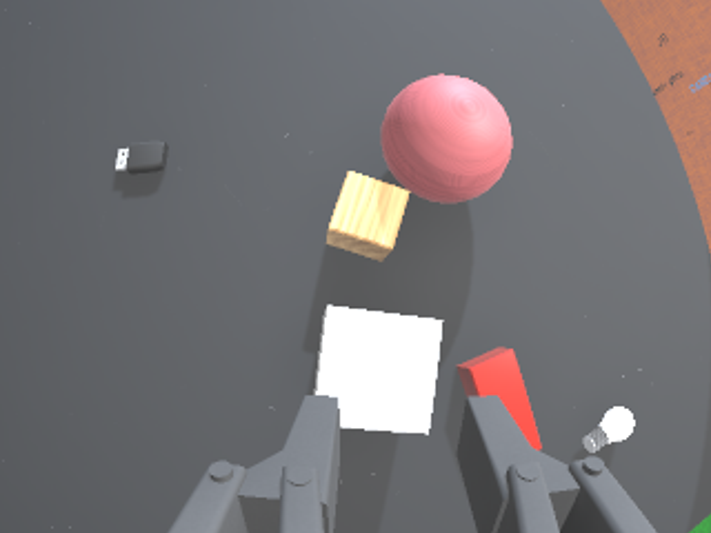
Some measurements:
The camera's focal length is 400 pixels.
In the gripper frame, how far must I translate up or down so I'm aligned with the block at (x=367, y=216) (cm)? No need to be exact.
4 cm up
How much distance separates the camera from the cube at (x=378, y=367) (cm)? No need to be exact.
18 cm
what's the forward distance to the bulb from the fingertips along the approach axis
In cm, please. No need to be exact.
10 cm
